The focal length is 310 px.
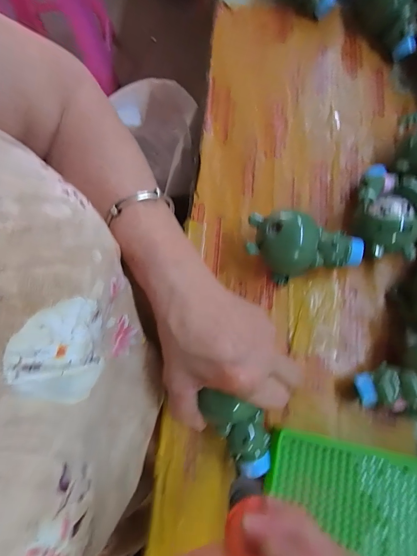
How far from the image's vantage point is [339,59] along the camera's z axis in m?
0.402

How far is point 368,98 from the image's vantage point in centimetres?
37.6

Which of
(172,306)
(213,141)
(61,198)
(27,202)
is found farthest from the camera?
(213,141)

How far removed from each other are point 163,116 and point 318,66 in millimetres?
322

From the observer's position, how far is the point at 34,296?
150mm

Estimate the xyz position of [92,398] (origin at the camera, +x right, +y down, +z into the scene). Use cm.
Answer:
(-7.1, 7.4, 18.8)

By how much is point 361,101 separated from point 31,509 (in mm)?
480

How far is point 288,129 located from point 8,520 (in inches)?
16.14

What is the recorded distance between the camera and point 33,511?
140 millimetres

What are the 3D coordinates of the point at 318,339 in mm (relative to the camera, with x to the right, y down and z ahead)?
(106, 59, 298)

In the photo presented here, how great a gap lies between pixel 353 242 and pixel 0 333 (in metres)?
0.277

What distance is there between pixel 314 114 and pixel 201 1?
1.369 m

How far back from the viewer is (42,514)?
0.144 metres

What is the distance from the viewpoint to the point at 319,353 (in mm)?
296

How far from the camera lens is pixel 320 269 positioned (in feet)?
1.030

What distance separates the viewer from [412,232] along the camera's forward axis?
282mm

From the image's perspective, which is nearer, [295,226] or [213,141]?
[295,226]

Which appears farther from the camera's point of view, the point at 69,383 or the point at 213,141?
the point at 213,141

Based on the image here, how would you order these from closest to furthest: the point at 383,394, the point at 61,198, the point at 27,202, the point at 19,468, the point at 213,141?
the point at 19,468 < the point at 27,202 < the point at 61,198 < the point at 383,394 < the point at 213,141

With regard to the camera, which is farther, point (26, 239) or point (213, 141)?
point (213, 141)

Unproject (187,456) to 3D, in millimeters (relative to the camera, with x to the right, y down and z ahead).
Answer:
(-18, 159, 275)

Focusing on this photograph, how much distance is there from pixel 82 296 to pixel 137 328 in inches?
3.16

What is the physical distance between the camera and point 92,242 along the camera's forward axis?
184 mm
